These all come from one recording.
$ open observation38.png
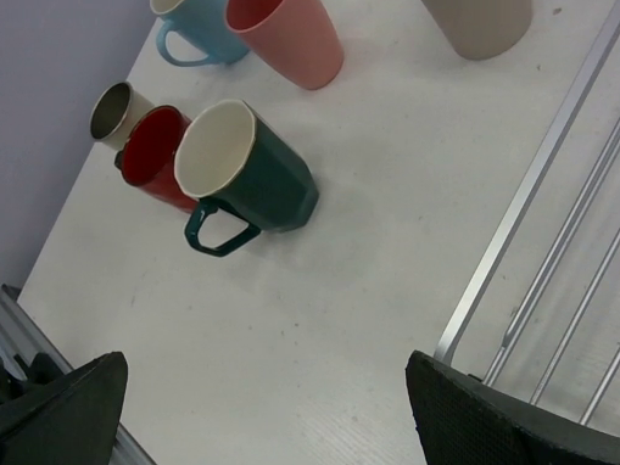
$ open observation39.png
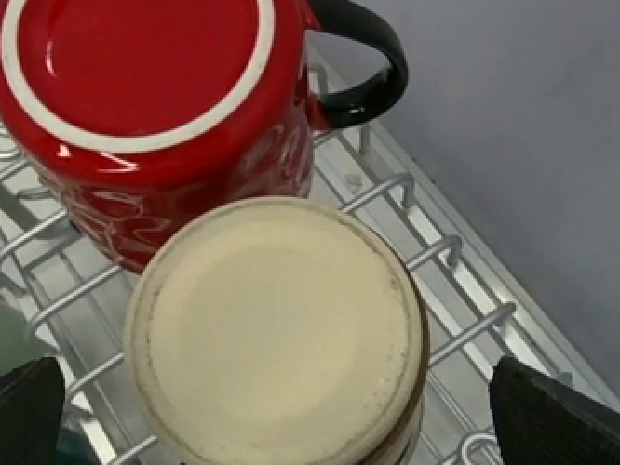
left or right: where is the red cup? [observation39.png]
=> left
